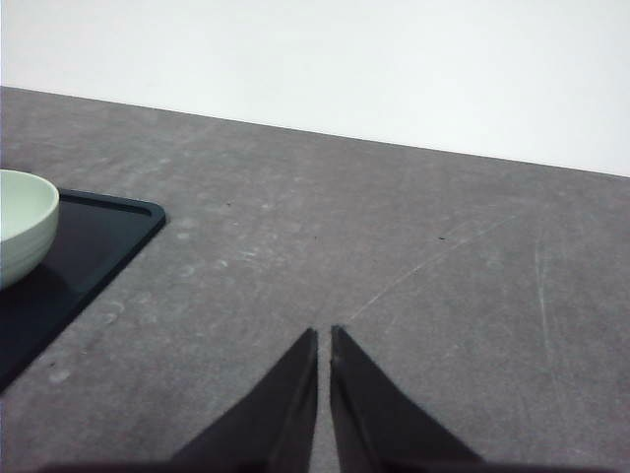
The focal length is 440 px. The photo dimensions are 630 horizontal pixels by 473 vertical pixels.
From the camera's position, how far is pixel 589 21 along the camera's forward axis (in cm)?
59.4

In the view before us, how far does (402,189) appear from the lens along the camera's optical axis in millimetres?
560

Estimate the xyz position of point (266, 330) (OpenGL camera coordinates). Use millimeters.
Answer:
(-41, -68, -316)

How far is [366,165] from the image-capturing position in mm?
624

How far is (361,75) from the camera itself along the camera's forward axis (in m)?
0.669

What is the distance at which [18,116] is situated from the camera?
63.8 centimetres

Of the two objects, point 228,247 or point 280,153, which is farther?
point 280,153

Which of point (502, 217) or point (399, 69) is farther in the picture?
point (399, 69)

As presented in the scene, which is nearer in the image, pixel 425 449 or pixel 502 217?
pixel 425 449

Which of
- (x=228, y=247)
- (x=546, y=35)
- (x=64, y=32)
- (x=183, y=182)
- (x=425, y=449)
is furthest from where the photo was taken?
(x=64, y=32)

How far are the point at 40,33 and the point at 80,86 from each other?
9.3 cm

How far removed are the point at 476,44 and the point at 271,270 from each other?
46.6 cm

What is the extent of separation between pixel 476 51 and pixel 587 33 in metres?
0.143

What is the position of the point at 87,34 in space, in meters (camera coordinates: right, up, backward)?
(-0.369, 0.313, -0.698)

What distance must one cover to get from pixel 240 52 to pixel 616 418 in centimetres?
64.0

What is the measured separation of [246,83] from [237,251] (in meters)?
0.395

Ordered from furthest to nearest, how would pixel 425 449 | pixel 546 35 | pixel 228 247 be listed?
1. pixel 546 35
2. pixel 228 247
3. pixel 425 449

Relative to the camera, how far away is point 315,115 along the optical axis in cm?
70.9

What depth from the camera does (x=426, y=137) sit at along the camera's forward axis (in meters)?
0.701

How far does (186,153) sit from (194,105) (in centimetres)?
17.6

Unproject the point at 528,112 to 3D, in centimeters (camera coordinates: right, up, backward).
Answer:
(30.2, 18.1, -66.2)

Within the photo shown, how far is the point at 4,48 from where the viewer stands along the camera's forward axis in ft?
2.387

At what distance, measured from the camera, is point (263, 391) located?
0.088m
